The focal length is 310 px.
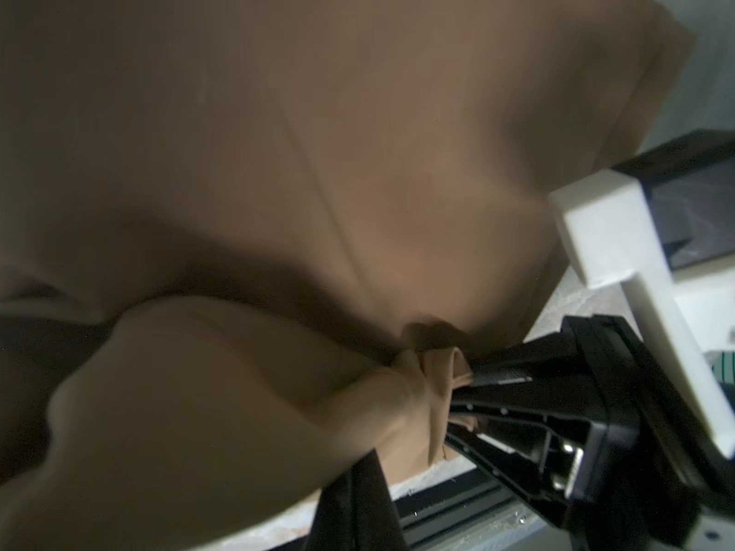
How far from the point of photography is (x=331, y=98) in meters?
0.101

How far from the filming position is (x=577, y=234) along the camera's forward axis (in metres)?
0.103

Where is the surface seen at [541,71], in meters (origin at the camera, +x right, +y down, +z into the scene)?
(0.069, -0.077, 0.128)

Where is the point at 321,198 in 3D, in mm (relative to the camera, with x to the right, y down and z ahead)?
(-17, -26, 112)

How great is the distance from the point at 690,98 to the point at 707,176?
0.499 ft

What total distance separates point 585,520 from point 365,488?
4.92 inches

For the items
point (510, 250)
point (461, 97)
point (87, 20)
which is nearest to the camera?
point (87, 20)

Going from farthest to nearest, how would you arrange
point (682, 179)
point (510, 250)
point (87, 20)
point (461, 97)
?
point (510, 250)
point (461, 97)
point (682, 179)
point (87, 20)

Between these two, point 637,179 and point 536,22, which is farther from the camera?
point 536,22

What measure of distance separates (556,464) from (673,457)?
43 mm

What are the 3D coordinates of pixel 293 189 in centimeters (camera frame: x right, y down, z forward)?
(-2.6, -2.8, 10.7)

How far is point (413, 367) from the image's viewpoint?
0.470ft

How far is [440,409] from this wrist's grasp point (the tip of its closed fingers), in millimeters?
62

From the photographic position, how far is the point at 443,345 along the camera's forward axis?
17.2 centimetres

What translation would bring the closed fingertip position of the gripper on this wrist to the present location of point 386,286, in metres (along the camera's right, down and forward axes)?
(0.013, -0.047, 0.045)

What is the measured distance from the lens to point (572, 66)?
5.27 inches

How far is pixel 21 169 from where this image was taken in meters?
0.074

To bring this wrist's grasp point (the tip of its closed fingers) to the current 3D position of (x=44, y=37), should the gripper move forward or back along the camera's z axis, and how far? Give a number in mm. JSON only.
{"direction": "back", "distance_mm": 25}

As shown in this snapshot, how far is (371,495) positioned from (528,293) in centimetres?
15.1

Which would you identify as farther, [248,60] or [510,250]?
[510,250]

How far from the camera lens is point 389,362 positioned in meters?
0.157

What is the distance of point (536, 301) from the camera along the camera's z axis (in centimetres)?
18.9

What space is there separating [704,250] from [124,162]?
0.563ft

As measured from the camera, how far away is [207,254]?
0.101m

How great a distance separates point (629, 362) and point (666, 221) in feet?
0.232

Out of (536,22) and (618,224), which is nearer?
(618,224)

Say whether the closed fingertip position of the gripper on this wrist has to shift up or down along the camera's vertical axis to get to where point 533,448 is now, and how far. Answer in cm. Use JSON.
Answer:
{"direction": "down", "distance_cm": 2.7}
